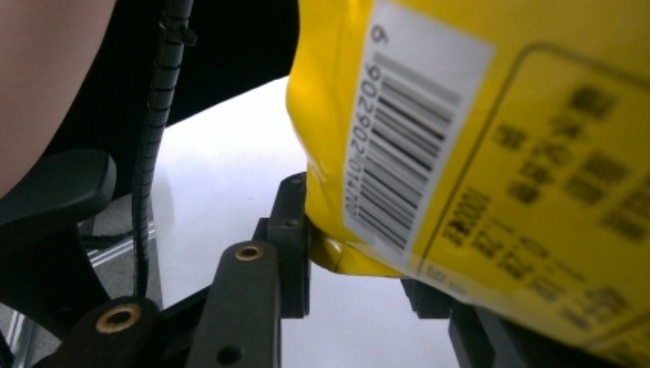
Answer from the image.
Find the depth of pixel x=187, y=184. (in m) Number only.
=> 0.334
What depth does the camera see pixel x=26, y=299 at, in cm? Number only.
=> 30.3
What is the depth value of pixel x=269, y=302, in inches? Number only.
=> 2.4
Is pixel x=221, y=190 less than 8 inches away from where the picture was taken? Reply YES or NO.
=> NO
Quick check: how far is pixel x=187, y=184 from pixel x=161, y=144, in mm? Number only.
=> 95
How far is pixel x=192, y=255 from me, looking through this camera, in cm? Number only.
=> 27.2
